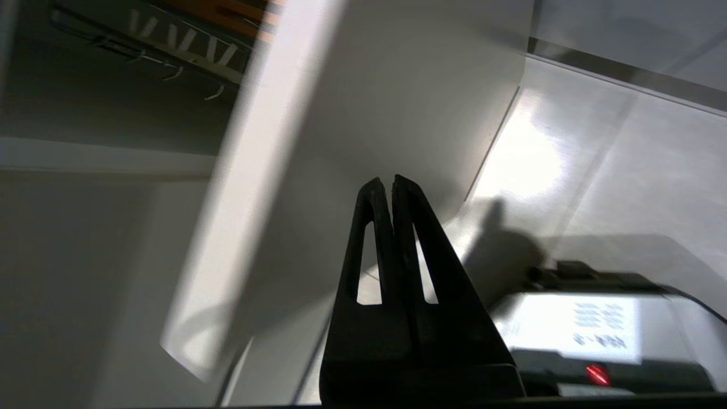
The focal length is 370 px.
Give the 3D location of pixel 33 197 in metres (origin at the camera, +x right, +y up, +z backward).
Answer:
(-0.214, 0.009, -0.238)

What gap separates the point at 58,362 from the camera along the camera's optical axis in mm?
294

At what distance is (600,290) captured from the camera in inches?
22.94

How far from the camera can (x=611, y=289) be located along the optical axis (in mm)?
581

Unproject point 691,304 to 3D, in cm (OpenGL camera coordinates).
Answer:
(48.4, -13.8, -53.7)

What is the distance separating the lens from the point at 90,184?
0.887 ft

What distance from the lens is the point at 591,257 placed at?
27.13 inches

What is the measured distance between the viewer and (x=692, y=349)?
0.557 metres

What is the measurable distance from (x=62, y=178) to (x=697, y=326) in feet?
2.591

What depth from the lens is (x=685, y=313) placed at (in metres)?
0.546

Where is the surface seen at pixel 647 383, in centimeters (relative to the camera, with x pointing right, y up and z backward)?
(45.0, -27.2, -57.6)

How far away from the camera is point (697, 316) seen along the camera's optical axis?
541 mm

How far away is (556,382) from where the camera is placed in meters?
0.610
